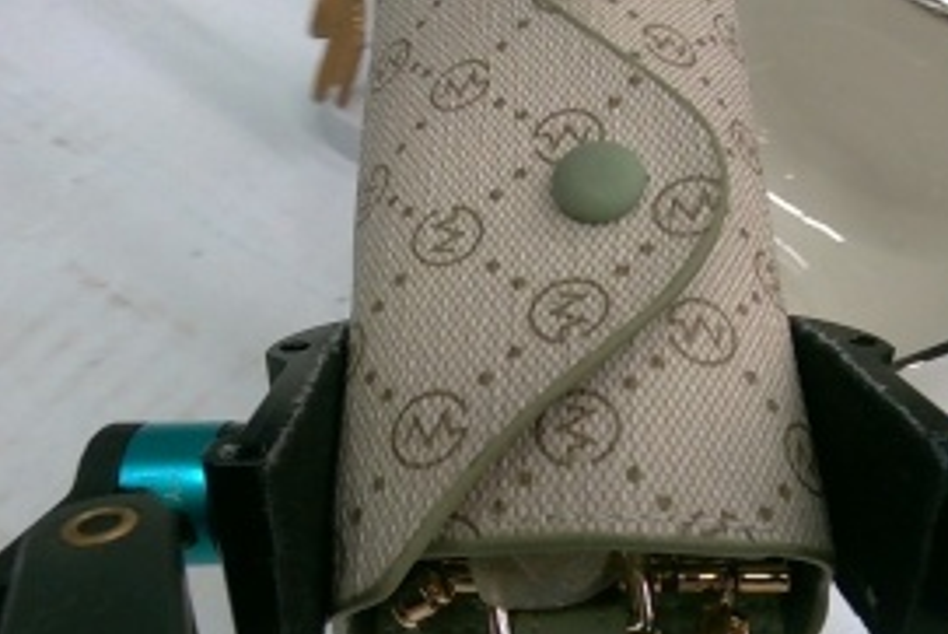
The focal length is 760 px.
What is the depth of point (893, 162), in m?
0.204
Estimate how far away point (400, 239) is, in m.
0.096
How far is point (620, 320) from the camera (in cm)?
8.6
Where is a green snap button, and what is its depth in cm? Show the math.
Position in the image: (599, 176)
Opposite edges: (554, 182), (645, 182)
Size in pixels = 645 - 554 = 91 px
Physical size ≈ 1.1 cm
Distance from the camera = focal length × physical size / size in pixels = 760 × 1.1 / 91 = 9.2 cm
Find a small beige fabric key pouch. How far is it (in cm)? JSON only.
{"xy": [575, 446], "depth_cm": 8.3}
